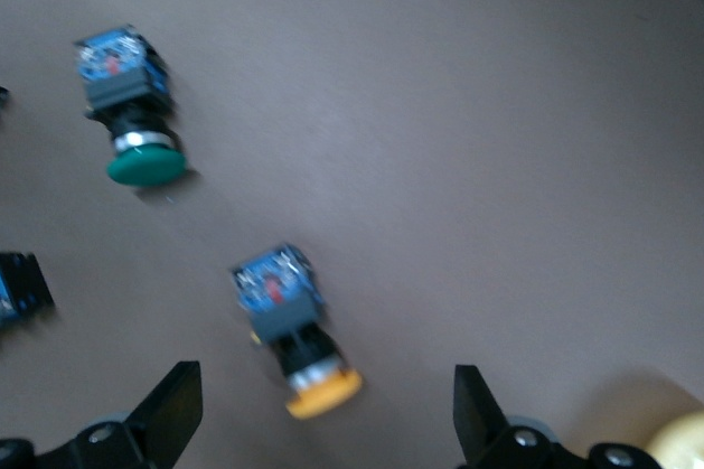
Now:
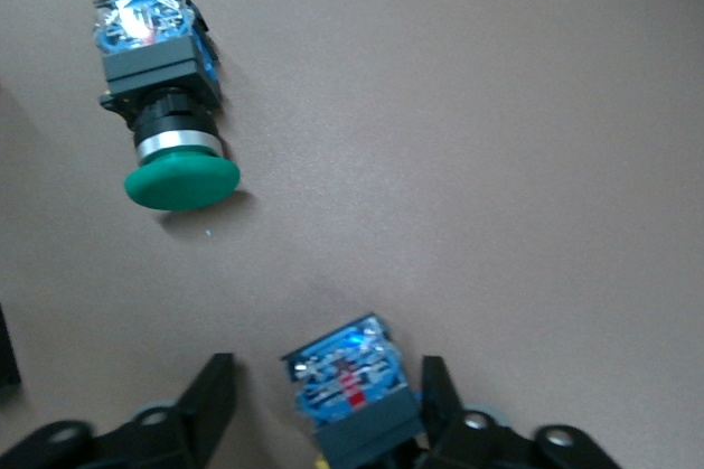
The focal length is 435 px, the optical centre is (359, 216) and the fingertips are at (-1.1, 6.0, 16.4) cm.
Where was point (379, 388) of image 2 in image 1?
[293, 293]
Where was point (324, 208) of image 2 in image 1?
[250, 177]
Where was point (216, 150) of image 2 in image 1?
[168, 144]
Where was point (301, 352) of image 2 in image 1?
[241, 265]
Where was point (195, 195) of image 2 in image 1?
[155, 175]
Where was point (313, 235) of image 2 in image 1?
[245, 196]
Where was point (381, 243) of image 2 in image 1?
[295, 199]
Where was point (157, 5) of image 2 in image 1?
[117, 43]
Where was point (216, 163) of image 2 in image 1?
[167, 154]
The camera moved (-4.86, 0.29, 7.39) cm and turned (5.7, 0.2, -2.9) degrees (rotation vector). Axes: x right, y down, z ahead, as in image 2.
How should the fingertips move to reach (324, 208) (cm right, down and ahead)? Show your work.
Same point in image 1: (250, 177)
Lens distortion: small
Without the rotation = (250, 177) rotated by (-5.7, -0.2, 2.9) degrees = (250, 215)
Disparity in x = 250 - 324 = -74 px
Pixels from centre = 250 - 359 = -109 px
Depth = (focal length * move right - pixels from centre * move ahead) / disparity = (435 * (-4.86) - (-109) * 7.39) / (-74) = (-2114.1 - (-805.51)) / (-74) = -1308.59 / (-74) = 17.7 cm
Right of the camera = (x - centre x) * depth / focal length = (324 - 359) * 17.7 / 435 = -1.4 cm
Down from the camera = (y - centre y) * depth / focal length = (208 - 216) * 17.7 / 435 = -0.3 cm
From the fingertips = (right, down, depth) - fingertips = (-1.4, -0.3, 17.7) - (-1.1, 6.0, 16.4) = (-0.3, -6.3, 1.3) cm
If I closed now, would that point be between the fingertips? no
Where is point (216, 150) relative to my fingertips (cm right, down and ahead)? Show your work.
Same point in image 1: (168, 144)
Lens distortion: small
Without the rotation = (168, 144) rotated by (-5.7, -0.2, 2.9) degrees = (171, 178)
Disparity in x = 171 - 216 = -45 px
Pixels from centre = 171 - 359 = -188 px
Depth = (focal length * move right - pixels from centre * move ahead) / disparity = (435 * (-4.86) - (-188) * 7.39) / (-45) = (-2114.1 - (-1389.32)) / (-45) = -724.78 / (-45) = 16.1 cm
Right of the camera = (x - centre x) * depth / focal length = (216 - 359) * 16.1 / 435 = -5.3 cm
Down from the camera = (y - centre y) * depth / focal length = (150 - 216) * 16.1 / 435 = -2.4 cm
From the fingertips = (right, down, depth) - fingertips = (-5.3, -2.4, 16.1) - (-1.1, 6.0, 16.4) = (-4.2, -8.4, -0.3) cm
If I closed now, would that point be between the fingertips? no
